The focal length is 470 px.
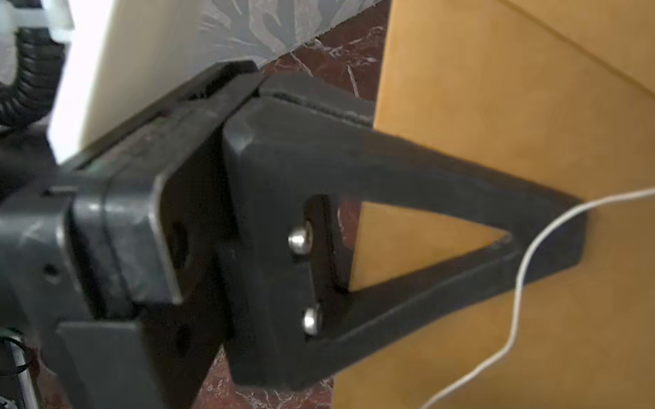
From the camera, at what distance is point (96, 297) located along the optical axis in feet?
0.260

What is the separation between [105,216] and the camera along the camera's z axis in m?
0.073

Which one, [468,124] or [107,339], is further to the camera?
[468,124]

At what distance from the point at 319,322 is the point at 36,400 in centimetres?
45.0

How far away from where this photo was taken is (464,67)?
98 millimetres

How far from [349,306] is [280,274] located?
1.03 inches

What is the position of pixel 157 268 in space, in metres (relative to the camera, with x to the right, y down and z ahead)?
(-0.027, 0.009, 0.075)

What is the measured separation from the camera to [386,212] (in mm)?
118

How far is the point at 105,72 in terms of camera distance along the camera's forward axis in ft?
0.297

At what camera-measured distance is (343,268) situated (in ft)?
0.440

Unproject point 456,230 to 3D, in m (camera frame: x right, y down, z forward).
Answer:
(0.031, 0.006, 0.116)

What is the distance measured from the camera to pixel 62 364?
0.276 ft

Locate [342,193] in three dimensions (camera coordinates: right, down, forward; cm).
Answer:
(0.3, -0.2, 9.8)

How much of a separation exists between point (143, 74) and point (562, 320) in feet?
0.380

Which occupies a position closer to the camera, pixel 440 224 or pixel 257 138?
pixel 257 138

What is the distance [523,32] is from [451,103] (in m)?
0.019

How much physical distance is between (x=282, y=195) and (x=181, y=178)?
0.075 feet

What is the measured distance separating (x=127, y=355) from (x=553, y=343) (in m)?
0.105

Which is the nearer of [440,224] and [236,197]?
[236,197]

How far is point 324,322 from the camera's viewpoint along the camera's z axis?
0.386ft

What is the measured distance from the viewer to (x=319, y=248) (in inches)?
4.42
